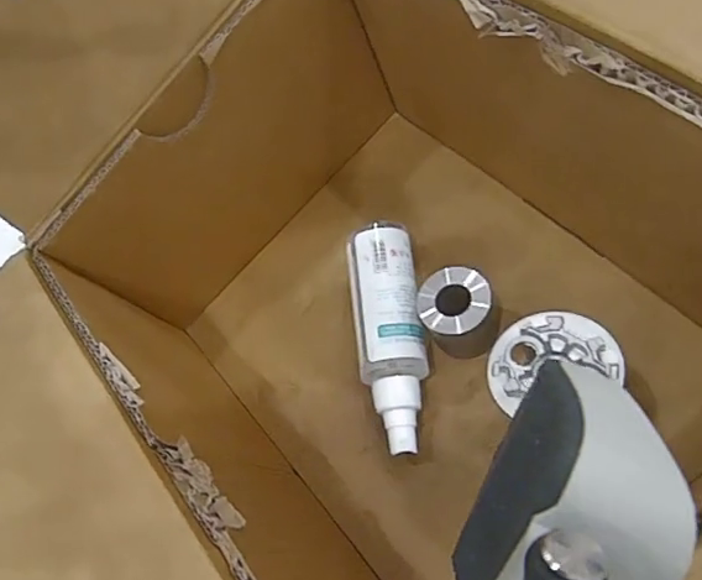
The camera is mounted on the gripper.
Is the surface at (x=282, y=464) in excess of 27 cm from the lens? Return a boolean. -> True
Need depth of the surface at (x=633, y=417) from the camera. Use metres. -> Its depth is about 0.092 m.
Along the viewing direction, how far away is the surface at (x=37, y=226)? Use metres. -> Roughly 0.313 m.
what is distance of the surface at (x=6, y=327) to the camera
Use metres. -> It's about 0.287 m away.
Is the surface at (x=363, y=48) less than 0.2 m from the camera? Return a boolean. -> False
